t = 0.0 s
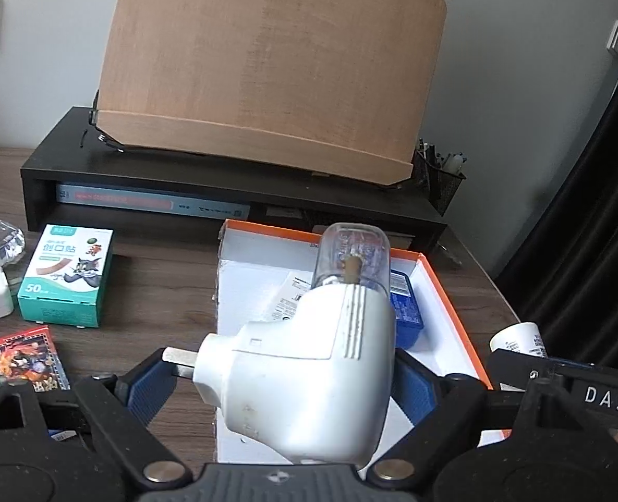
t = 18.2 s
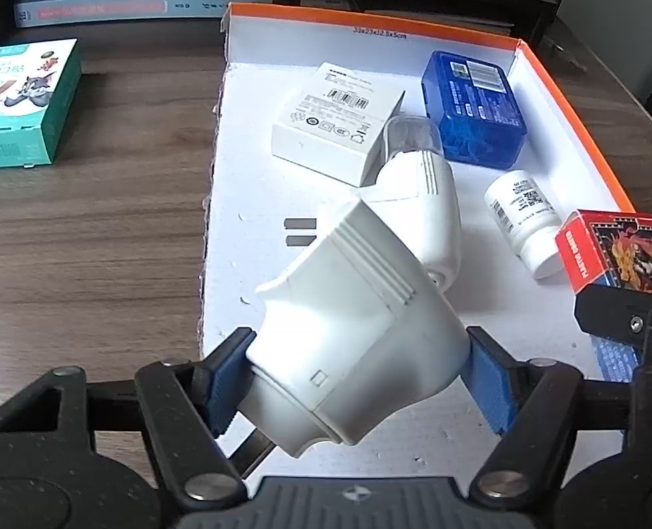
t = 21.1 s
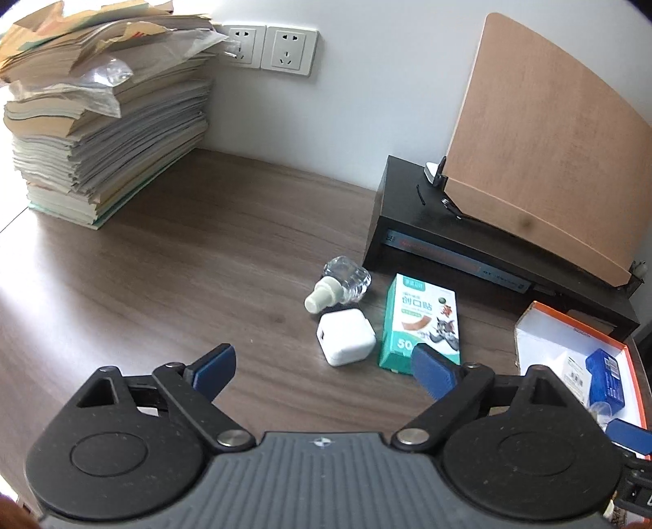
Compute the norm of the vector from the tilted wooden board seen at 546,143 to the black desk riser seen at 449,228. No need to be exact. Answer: My estimate is 7 inches.
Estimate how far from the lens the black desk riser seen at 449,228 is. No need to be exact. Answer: Somewhere near 13 inches.
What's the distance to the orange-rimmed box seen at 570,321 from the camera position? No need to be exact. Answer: Close to 12 inches.
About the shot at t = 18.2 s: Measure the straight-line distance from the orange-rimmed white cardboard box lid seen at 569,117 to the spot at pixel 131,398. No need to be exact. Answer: Straight line: 12 inches.
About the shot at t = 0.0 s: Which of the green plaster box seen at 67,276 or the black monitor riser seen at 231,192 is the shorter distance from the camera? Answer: The green plaster box, by the look of it.
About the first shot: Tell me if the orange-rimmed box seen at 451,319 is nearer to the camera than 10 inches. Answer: Nope.
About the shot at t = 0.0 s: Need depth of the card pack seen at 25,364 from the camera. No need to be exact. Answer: About 8 inches.
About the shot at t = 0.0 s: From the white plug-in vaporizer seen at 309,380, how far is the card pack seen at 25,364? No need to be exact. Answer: Straight line: 9 inches.
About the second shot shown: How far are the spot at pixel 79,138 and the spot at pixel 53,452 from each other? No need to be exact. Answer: approx 11 inches
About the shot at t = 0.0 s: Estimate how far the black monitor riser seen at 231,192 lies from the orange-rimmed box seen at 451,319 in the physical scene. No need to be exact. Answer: It's about 10 inches.
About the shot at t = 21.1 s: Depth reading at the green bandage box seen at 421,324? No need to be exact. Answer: About 11 inches from the camera.
